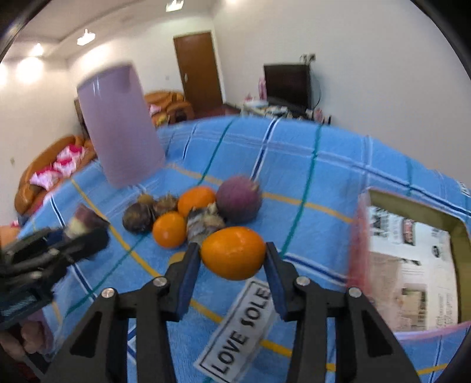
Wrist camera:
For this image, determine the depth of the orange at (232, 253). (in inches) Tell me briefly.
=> Looking through the camera, the orange at (232, 253) is about 3.9 in away.
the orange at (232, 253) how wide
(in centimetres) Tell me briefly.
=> A gripper closing on the orange at (232, 253) needs an opening of about 3.9 cm.
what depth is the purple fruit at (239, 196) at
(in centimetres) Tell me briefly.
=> Along the camera's viewing axis, the purple fruit at (239, 196) is 17.6 cm out.
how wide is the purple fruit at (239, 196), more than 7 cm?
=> No.
